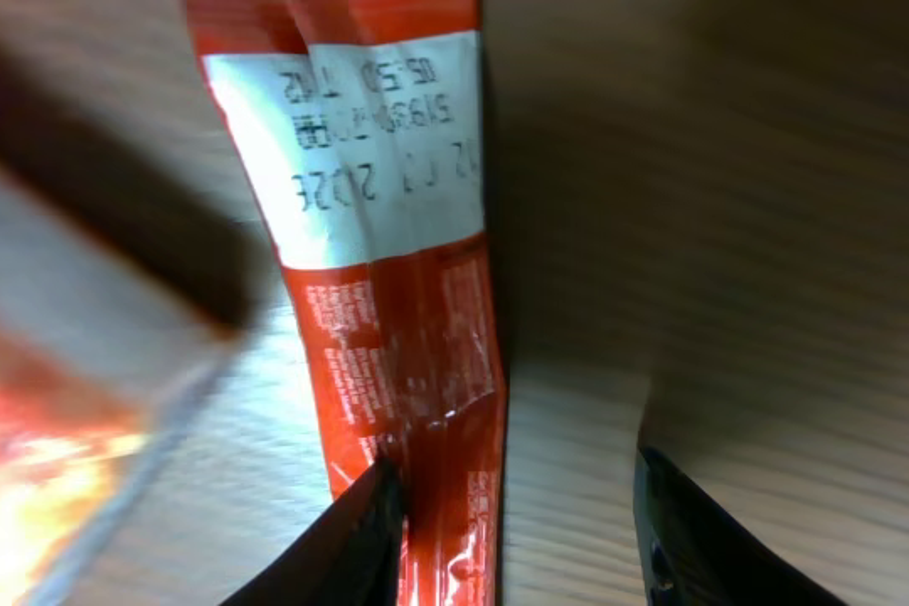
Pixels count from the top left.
in my own camera frame should I move up or down so I'm pointing straight at the red packet at (344, 76)
up

Which way should the end effector shift to line up with the red packet at (344, 76), left or right?
left

